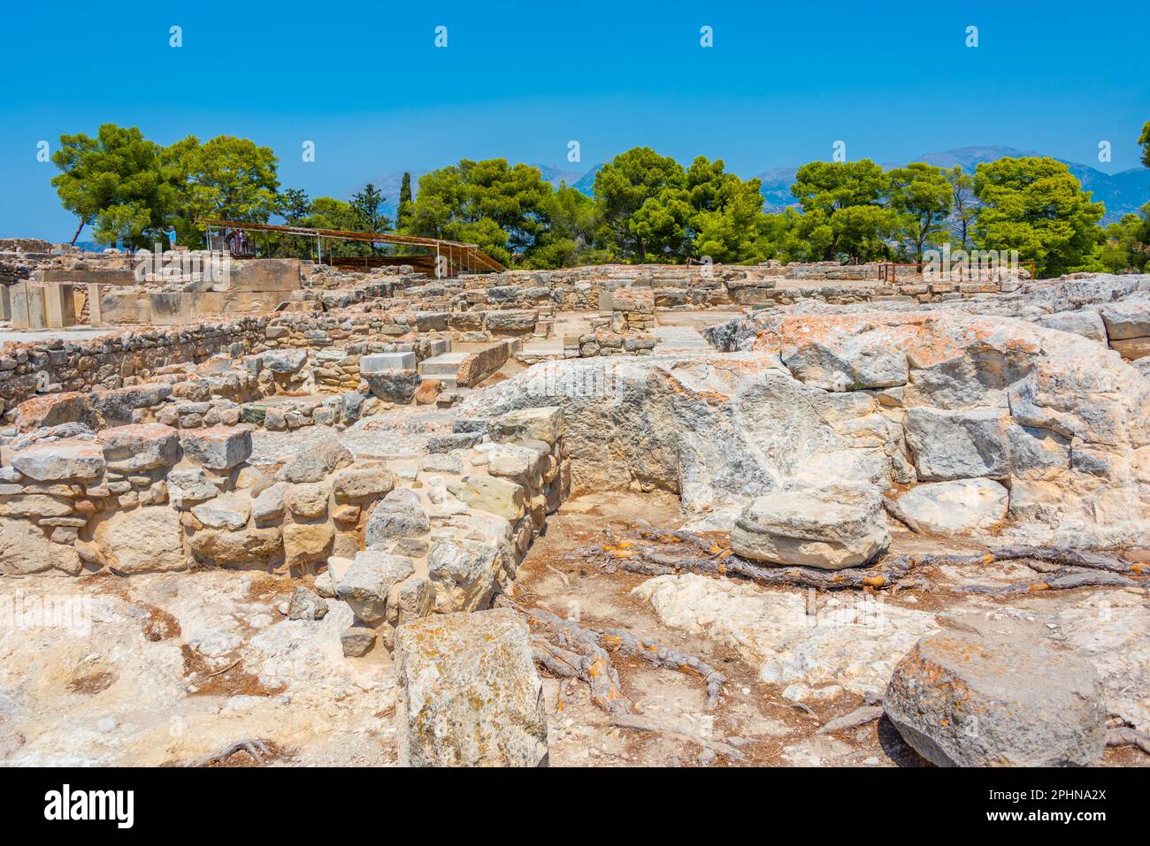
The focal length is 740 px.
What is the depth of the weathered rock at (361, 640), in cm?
344.1
